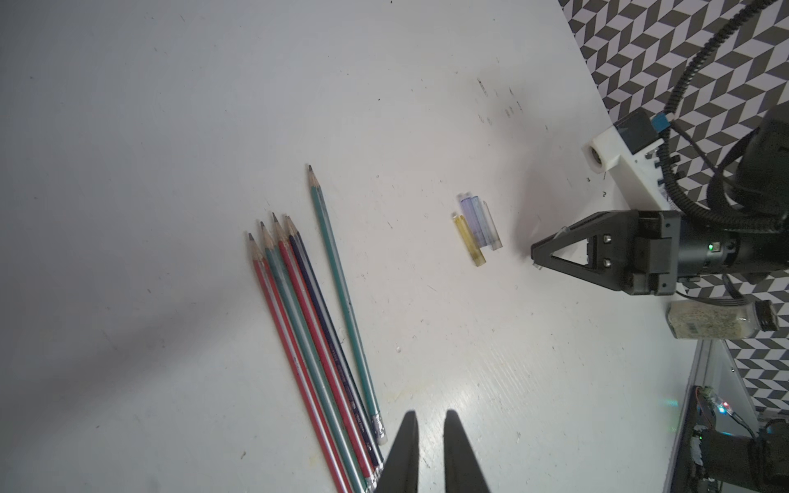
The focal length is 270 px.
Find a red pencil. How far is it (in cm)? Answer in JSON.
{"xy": [259, 261], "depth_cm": 17.3}
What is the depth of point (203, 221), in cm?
16.4
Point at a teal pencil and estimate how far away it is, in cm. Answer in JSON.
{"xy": [374, 411], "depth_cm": 19.0}
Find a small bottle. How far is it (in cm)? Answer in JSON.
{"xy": [697, 321], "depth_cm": 44.4}
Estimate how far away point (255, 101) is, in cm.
19.4
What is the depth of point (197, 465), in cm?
14.2
